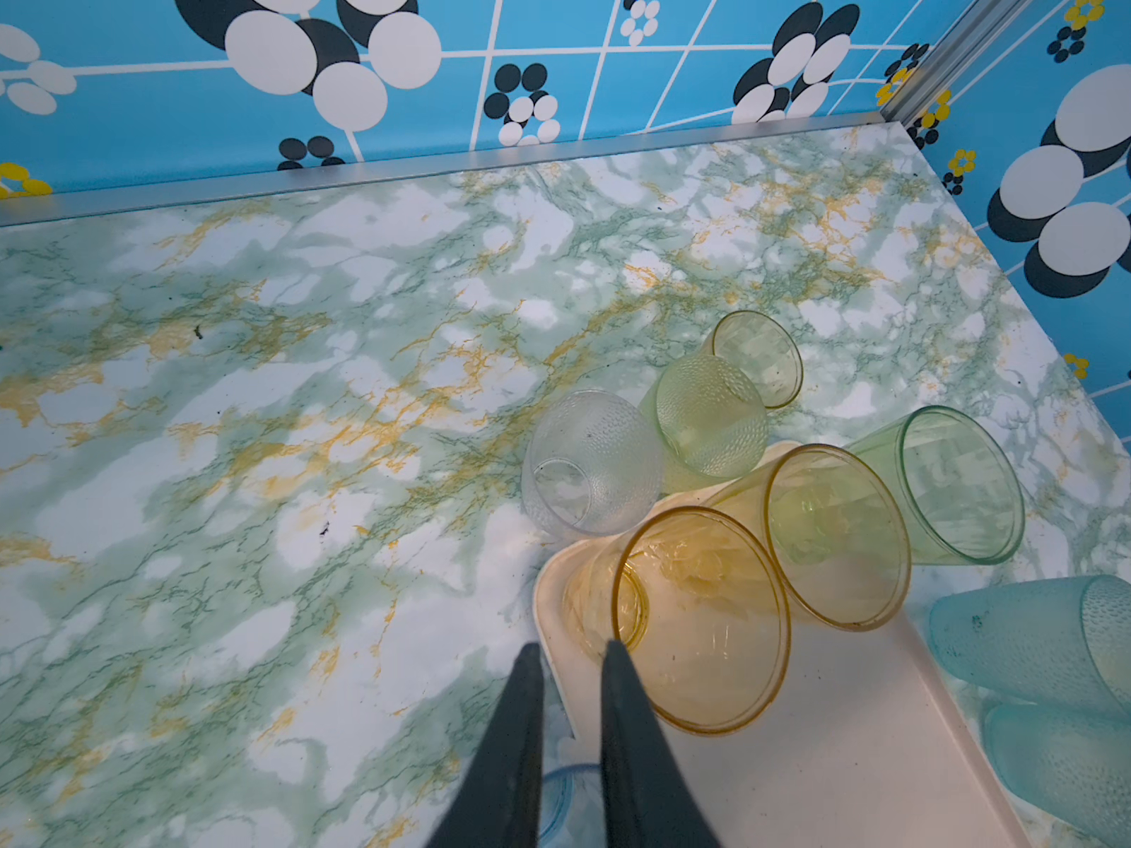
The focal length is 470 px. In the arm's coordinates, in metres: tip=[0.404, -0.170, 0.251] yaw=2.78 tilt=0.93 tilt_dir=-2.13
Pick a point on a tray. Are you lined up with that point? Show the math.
Tray: pixel (859, 764)
Going straight down, the gripper lands at: (466, 646)
Gap right in the image: about 0.280 m
Gap up in the image: about -0.074 m
Image right, in the arm's axes = (cos(yaw), sin(yaw)) = (cos(2.78), sin(2.78)) = (-0.935, 0.354)
Image up, in the arm's axes = (-sin(yaw), cos(yaw)) = (-0.354, -0.935)
Move = gap right * image right + gap up * image up = 0.280 * (-0.935, 0.354) + (-0.074) * (-0.354, -0.935) = (-0.236, 0.168) m
Target = tip + move = (0.404, -0.170) + (-0.236, 0.168) = (0.168, -0.002) m
Length of the move = sqrt((-0.236)^2 + 0.168^2) = 0.290 m
Lined up (within 0.02 m)? 0.290 >= 0.02, so no
